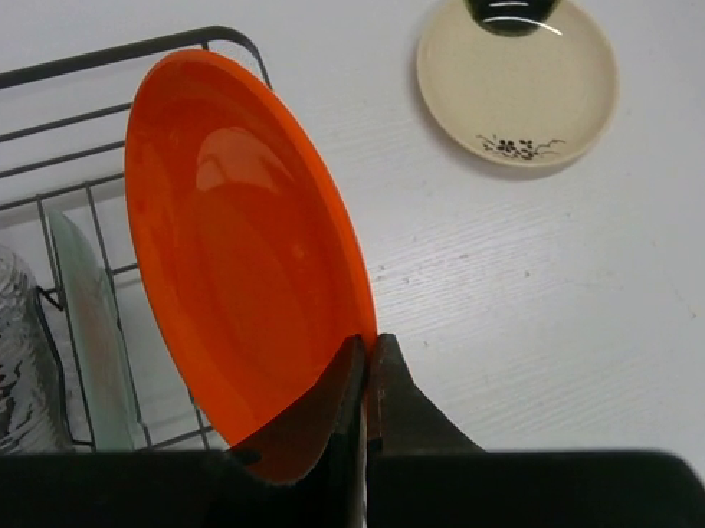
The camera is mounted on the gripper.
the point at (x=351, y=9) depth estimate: 17.1 inches
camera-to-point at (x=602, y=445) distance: 14.3 inches
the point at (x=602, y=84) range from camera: 16.4 inches
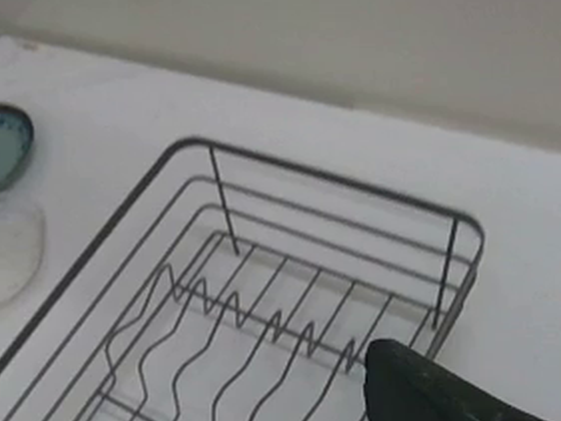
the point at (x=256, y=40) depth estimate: 30.2 inches
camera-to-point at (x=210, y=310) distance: 25.2 inches
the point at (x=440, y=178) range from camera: 27.3 inches
